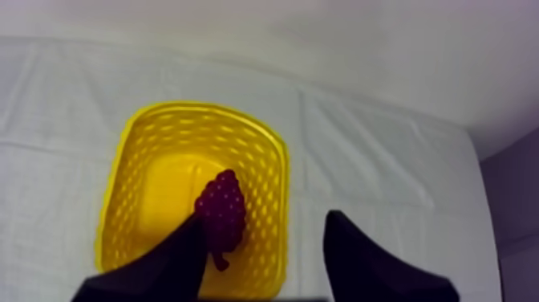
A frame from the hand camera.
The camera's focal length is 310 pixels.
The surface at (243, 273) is 3 cm above the tabletop.
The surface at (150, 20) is 5 cm above the tabletop.
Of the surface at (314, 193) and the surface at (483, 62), the surface at (314, 193) is lower.
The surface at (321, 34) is 10 cm above the tabletop.
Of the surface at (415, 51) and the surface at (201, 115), the surface at (415, 51) is higher.
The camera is 38 cm above the tabletop.
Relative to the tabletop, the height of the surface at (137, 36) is 2 cm.
